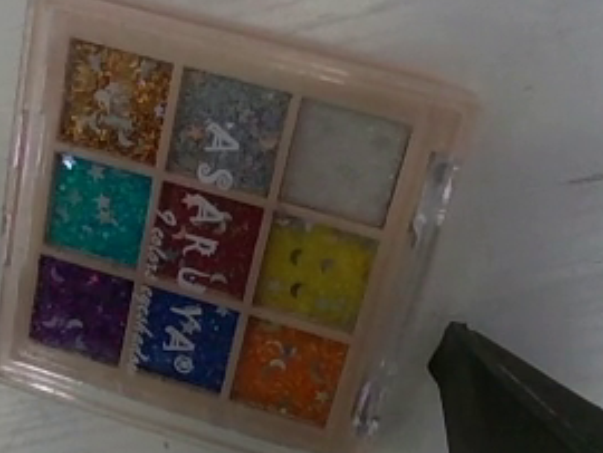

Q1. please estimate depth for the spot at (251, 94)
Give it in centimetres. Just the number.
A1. 13.8

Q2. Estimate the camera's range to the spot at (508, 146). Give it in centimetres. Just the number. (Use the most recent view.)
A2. 13.8

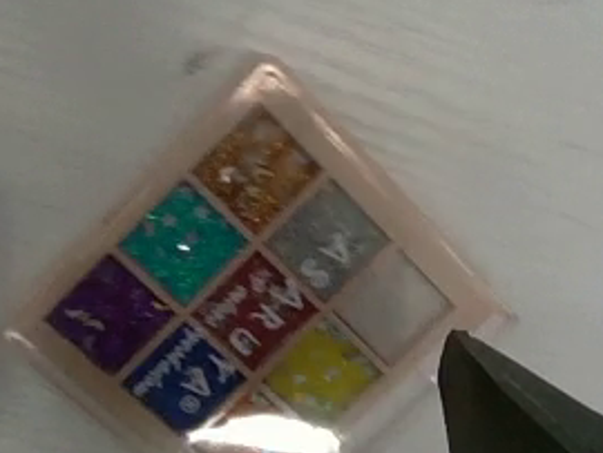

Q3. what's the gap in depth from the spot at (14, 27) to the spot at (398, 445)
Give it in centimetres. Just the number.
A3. 3.3

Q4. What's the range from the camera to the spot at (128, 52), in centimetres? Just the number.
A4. 15.5

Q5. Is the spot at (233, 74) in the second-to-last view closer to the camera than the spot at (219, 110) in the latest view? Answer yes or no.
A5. Yes

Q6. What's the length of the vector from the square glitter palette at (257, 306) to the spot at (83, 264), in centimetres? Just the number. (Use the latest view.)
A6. 3.4

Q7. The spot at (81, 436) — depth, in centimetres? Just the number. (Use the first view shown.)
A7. 16.7

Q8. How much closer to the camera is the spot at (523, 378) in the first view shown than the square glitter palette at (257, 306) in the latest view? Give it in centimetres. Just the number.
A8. 4.6

